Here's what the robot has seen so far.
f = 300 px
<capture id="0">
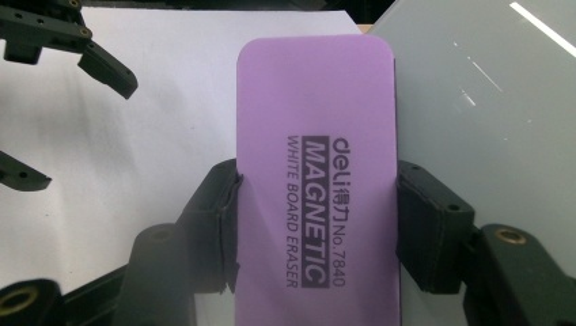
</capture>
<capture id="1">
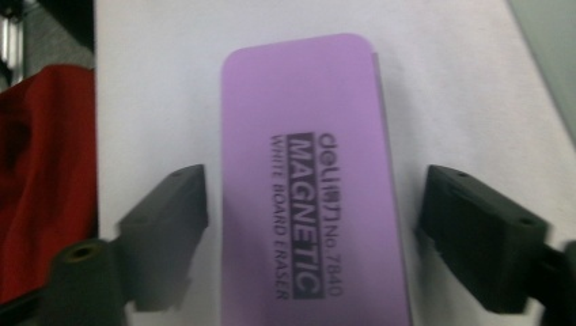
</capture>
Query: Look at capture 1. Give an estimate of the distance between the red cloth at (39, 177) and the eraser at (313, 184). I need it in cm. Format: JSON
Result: {"answer_cm": 21}
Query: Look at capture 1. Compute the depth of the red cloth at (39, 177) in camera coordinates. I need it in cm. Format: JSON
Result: {"answer_cm": 20}
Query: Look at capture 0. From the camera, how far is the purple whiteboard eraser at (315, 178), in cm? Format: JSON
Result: {"answer_cm": 9}
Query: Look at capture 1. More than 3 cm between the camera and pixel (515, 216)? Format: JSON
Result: {"answer": true}
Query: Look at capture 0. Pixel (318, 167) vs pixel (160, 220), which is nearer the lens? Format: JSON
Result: {"answer": "pixel (318, 167)"}
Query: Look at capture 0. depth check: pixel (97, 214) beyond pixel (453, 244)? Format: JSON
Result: {"answer": true}
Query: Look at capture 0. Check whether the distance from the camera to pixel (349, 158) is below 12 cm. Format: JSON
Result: {"answer": true}
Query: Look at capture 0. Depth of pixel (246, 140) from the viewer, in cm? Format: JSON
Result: {"answer_cm": 9}
